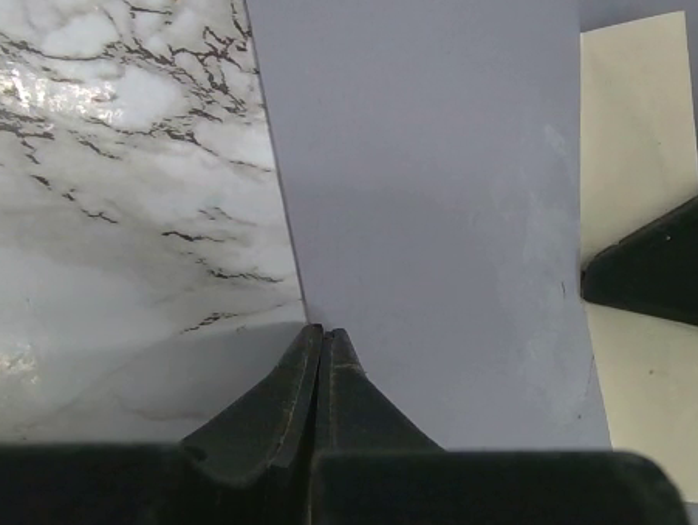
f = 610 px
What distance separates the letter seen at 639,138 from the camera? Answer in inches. 7 in
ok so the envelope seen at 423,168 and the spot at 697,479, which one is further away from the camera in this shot the spot at 697,479
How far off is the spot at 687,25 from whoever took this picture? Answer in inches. 7 in
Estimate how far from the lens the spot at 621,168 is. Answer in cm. 18 cm
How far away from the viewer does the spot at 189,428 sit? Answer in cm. 14 cm
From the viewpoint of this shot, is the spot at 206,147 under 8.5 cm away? no
